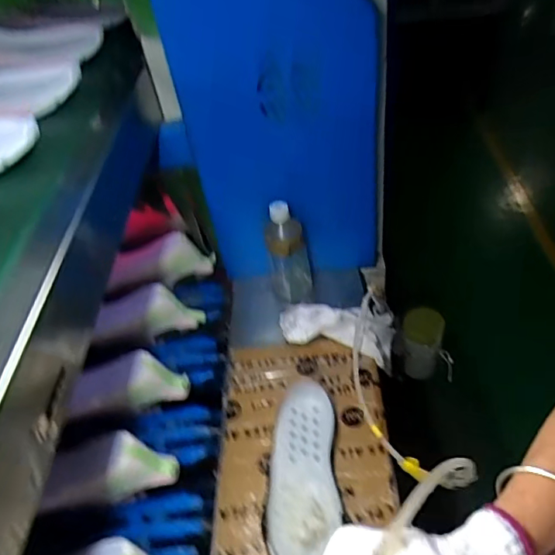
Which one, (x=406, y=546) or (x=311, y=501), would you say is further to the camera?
(x=311, y=501)

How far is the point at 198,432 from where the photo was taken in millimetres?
778

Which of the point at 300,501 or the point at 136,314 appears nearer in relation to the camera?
the point at 300,501

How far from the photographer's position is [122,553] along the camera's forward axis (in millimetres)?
578

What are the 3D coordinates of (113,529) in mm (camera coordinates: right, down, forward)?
(-208, 333, 703)

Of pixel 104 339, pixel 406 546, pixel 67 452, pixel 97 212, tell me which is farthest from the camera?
pixel 104 339

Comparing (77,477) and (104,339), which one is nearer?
(77,477)

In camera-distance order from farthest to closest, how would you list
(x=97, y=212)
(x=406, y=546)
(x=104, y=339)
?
(x=104, y=339) > (x=97, y=212) > (x=406, y=546)

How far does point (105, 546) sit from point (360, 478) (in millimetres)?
307

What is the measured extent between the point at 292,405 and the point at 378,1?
1.760ft

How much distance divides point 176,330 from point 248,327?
13.6cm

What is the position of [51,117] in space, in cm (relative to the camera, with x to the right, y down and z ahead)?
(-25.8, -18.6, 65.4)

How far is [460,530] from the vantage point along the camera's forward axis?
282mm

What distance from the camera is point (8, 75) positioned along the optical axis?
68.3 centimetres

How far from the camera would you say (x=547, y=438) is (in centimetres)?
33.0

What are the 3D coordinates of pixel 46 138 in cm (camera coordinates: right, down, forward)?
(-25.3, -15.5, 63.0)

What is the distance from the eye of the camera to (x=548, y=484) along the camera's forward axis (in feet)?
0.980

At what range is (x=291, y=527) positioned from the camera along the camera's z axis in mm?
603

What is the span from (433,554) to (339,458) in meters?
0.434

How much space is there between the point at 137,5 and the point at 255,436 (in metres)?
0.576

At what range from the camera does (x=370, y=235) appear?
0.928m

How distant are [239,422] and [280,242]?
0.917 ft

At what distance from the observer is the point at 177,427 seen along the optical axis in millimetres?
797
